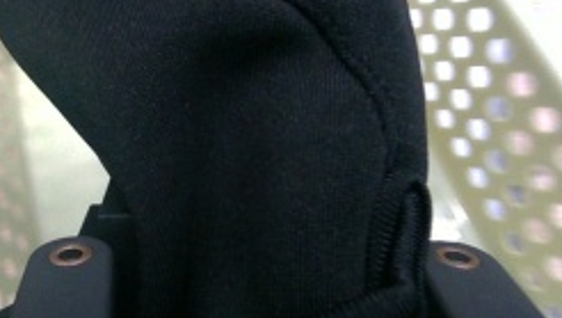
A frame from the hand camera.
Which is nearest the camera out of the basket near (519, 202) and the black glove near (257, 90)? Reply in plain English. That's the black glove.
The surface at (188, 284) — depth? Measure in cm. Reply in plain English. The depth is 7.7 centimetres.
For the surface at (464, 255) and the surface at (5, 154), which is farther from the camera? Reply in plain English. I think the surface at (5, 154).
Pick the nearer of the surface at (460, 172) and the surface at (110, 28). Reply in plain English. It looks like the surface at (110, 28) is nearer.
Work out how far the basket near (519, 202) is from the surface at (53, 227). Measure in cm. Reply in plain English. Roughly 19.5 centimetres.
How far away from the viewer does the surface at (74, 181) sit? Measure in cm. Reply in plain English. That's 22.3 centimetres.
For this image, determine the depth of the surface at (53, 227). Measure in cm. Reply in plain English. About 21.2 centimetres from the camera.
